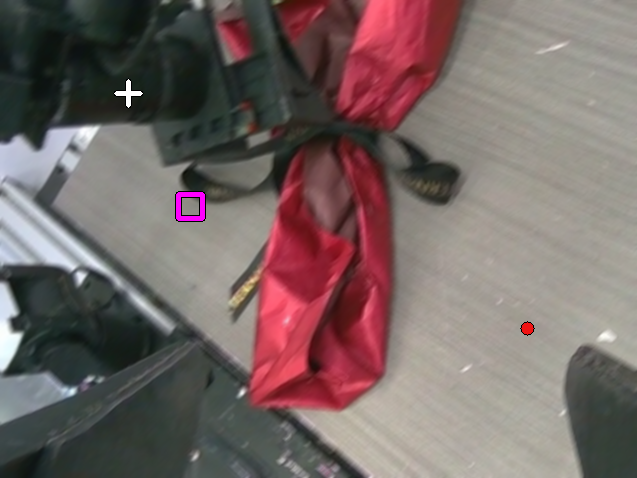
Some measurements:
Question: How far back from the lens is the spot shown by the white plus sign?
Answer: 391 mm

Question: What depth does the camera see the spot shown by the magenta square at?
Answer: 653 mm

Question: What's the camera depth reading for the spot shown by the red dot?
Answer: 453 mm

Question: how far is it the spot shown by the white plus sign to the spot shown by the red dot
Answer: 314 mm

